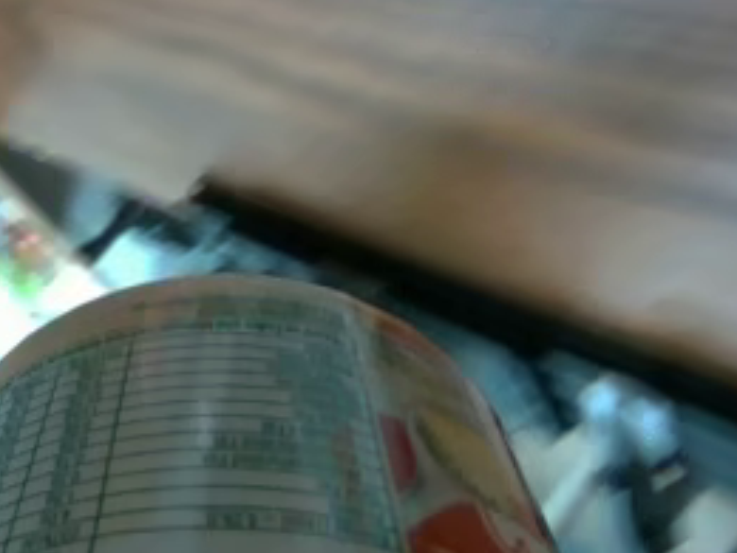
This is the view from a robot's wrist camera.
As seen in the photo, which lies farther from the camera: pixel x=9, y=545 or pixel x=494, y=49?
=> Checking pixel x=9, y=545 against pixel x=494, y=49, the farther from the camera turns out to be pixel x=494, y=49.
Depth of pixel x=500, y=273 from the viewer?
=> The camera sees pixel x=500, y=273 at a depth of 37.4cm.
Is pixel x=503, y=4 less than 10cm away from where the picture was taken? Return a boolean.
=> False
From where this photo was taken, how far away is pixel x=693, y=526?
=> In this image, the depth of pixel x=693, y=526 is roughly 38.7cm.
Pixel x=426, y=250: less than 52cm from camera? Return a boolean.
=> True
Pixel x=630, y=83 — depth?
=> From the lens, pixel x=630, y=83 is about 23.9cm away.
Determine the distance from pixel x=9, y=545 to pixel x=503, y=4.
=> The vector from pixel x=9, y=545 to pixel x=503, y=4 has a length of 20.6cm.
